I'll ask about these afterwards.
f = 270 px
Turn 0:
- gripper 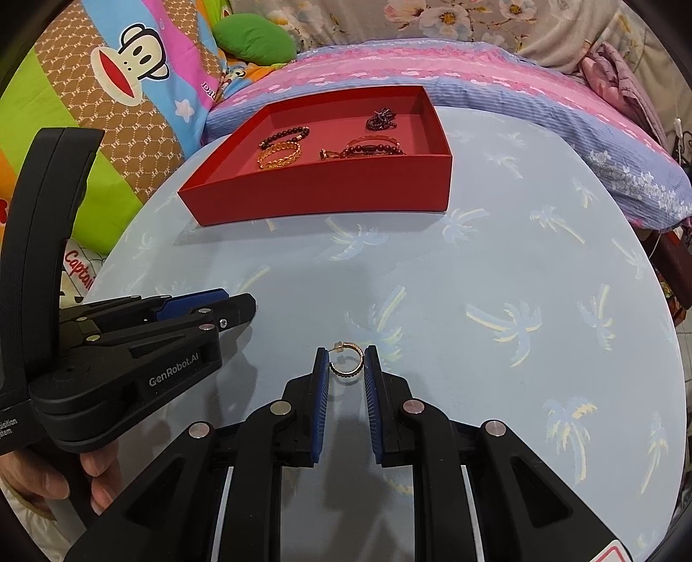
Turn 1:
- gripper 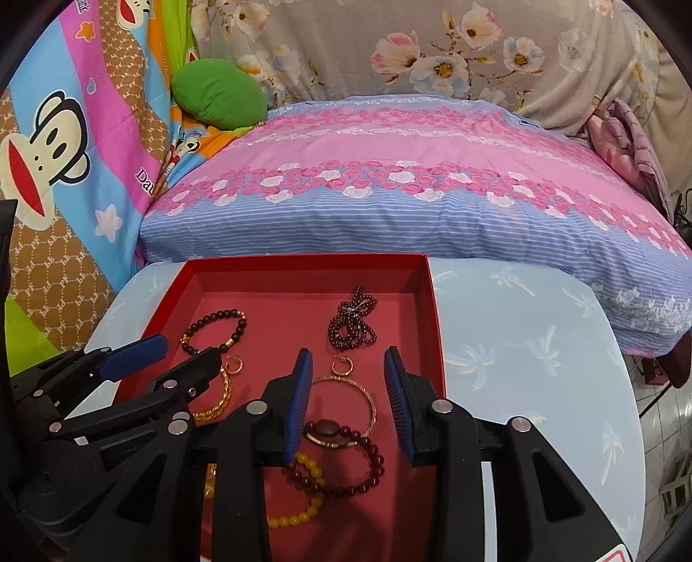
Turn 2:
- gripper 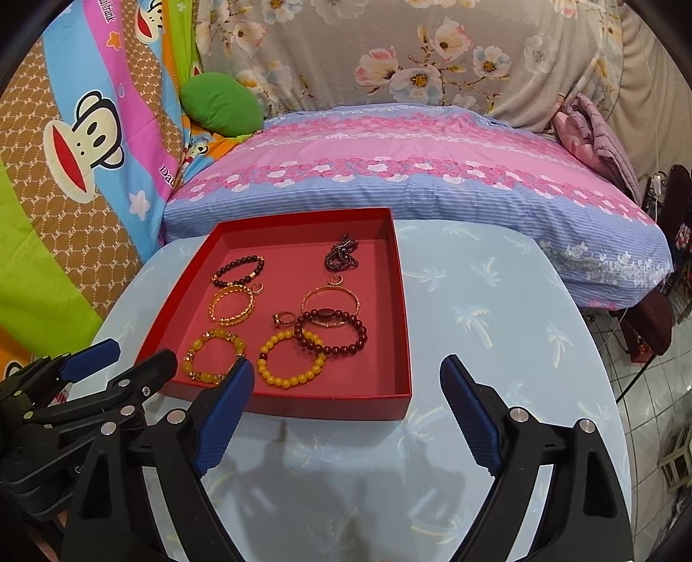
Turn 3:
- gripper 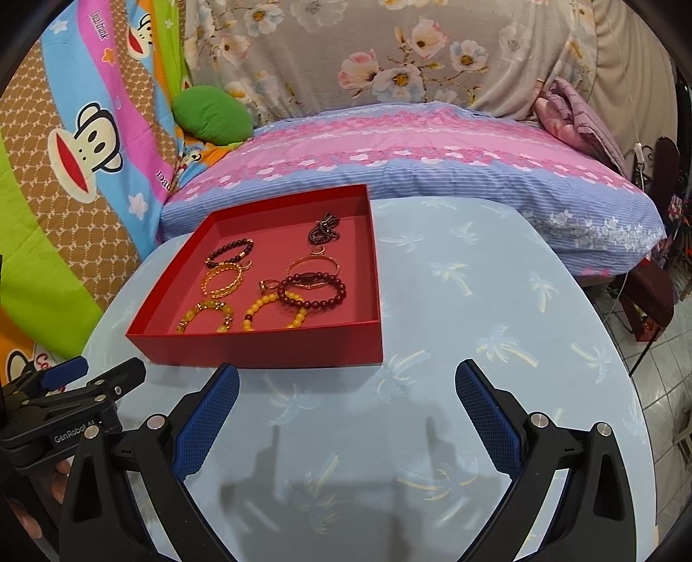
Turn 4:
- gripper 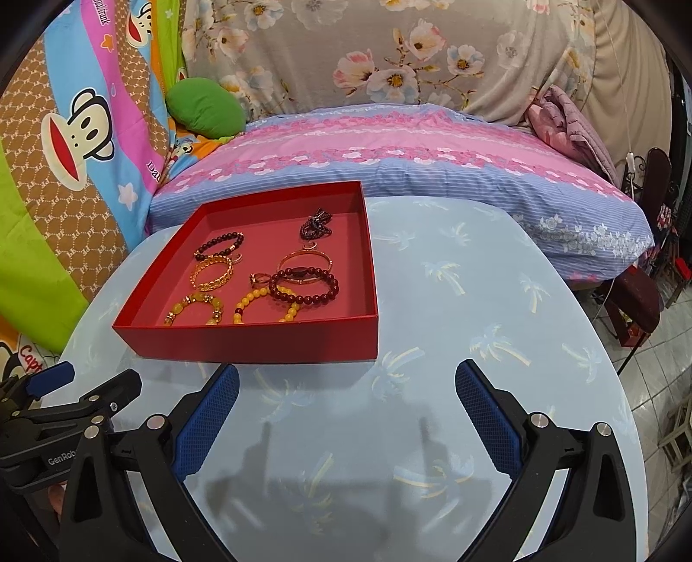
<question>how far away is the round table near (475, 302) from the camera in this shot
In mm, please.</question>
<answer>229mm</answer>
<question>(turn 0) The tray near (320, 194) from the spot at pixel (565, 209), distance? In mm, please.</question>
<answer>223mm</answer>
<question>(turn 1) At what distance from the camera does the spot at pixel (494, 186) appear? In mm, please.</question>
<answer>326mm</answer>
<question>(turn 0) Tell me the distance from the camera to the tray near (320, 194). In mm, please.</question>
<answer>198mm</answer>
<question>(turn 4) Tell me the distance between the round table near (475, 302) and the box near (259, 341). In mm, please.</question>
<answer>189mm</answer>
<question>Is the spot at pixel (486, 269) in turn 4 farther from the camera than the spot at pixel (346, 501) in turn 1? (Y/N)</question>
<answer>Y</answer>
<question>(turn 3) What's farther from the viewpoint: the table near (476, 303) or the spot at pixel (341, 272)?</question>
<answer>The spot at pixel (341, 272)</answer>
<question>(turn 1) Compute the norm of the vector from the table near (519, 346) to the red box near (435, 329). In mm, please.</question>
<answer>99mm</answer>
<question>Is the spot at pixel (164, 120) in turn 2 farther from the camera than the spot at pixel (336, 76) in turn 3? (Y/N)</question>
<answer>N</answer>
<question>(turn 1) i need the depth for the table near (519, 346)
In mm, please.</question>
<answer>195mm</answer>
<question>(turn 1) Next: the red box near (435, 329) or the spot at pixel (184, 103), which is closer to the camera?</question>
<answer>The red box near (435, 329)</answer>
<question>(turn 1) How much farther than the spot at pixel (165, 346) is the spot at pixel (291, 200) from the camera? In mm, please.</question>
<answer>174mm</answer>
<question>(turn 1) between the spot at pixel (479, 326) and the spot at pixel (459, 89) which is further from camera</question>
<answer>The spot at pixel (459, 89)</answer>
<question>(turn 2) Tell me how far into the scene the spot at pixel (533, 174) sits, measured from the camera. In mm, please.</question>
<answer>453mm</answer>
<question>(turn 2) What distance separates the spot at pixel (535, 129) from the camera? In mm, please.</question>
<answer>762mm</answer>
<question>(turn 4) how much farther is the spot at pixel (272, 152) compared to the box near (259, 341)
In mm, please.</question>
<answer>376mm</answer>
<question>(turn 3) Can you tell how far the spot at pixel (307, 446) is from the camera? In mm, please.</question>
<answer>159mm</answer>
